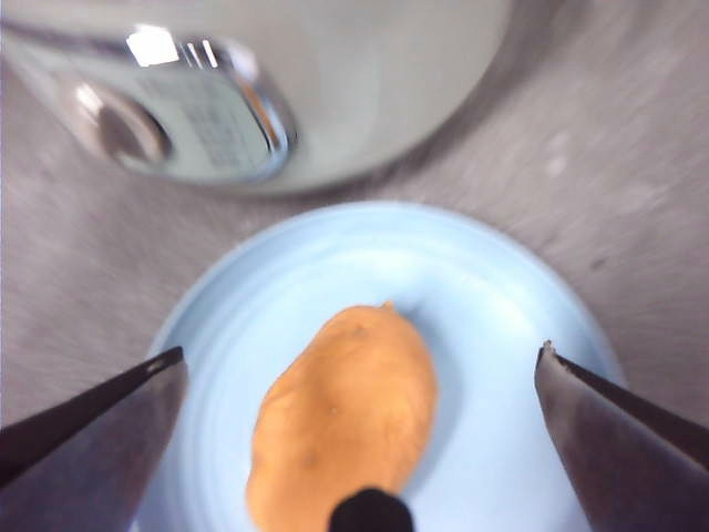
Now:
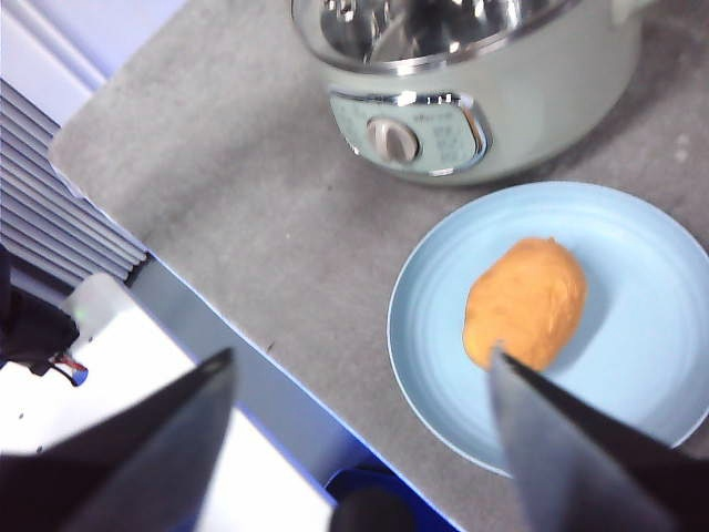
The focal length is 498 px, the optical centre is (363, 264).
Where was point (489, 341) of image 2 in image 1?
[288, 521]
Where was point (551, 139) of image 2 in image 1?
[390, 135]
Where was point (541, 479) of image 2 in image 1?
on the gripper
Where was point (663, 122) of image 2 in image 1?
[533, 113]
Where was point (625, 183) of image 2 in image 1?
[487, 201]
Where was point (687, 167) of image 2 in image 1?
[564, 184]
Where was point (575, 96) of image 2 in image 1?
[427, 72]
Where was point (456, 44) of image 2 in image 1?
out of view
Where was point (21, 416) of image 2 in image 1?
out of view
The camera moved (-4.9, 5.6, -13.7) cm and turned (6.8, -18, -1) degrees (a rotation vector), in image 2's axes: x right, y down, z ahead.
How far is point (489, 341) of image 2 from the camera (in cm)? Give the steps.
Same point in image 1: (288, 521)
Lens distortion: small
With the camera's turn undone = (288, 521) rotated by (-6.8, 18, 1) degrees = (441, 602)
Shift in y = 602 - 341 = 261 px
Pixels from centre = 602 - 264 = 338 px
Depth = (focal length * move down - pixels from centre * move ahead) / shift = (498 * 5.6 - 338 * (-13.7)) / 261 = (2788.8 - (-4630.6)) / 261 = 7419.4 / 261 = 28.4 cm
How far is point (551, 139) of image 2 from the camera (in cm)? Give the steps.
Same point in image 1: (390, 135)
Lens distortion: small
With the camera's turn undone = (390, 135) rotated by (-6.8, 18, 1) degrees = (555, 192)
Shift in y = 192 - 139 = 53 px
Pixels from centre = 192 - 264 = -72 px
Depth = (focal length * move down - pixels from centre * move ahead) / shift = (498 * 5.6 - (-72) * (-13.7)) / 53 = (2788.8 - 986.4) / 53 = 1802.4 / 53 = 34.0 cm
